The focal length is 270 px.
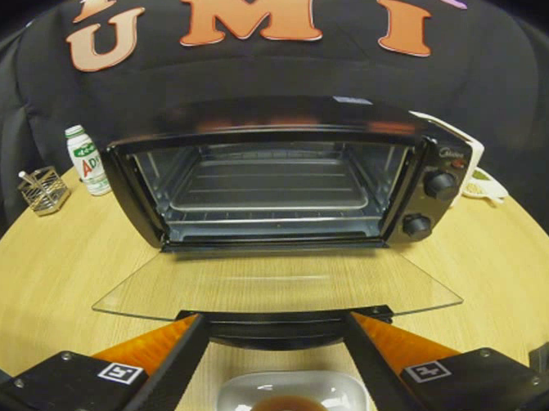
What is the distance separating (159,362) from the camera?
8.6cm

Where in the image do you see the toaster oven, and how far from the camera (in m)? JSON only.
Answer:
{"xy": [279, 178], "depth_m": 0.391}

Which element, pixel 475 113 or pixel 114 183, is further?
pixel 475 113

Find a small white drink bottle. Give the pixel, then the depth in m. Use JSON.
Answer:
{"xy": [87, 160], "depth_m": 0.468}

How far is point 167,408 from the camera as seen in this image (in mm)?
69

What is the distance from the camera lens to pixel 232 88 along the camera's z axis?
72.3 centimetres

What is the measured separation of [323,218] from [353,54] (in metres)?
0.62

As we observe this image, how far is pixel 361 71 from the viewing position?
661 millimetres

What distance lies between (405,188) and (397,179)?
0.047ft

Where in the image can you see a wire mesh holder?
(44, 190)

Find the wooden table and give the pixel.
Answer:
(33, 284)

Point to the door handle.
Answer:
[276,327]

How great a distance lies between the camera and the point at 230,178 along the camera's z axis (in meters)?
0.40

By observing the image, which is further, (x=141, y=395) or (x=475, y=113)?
(x=475, y=113)

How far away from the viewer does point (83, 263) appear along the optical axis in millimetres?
341

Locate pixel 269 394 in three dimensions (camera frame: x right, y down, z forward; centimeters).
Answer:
(-0.5, 20.0, 18.9)

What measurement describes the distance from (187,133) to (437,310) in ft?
1.19

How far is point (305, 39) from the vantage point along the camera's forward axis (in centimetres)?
60.4

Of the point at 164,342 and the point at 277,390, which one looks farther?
the point at 277,390

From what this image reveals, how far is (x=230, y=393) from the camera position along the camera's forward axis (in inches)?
7.44

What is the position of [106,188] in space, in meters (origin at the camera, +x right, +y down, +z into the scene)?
(-0.386, -0.055, 0.531)

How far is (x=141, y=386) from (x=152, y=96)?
2.917 feet
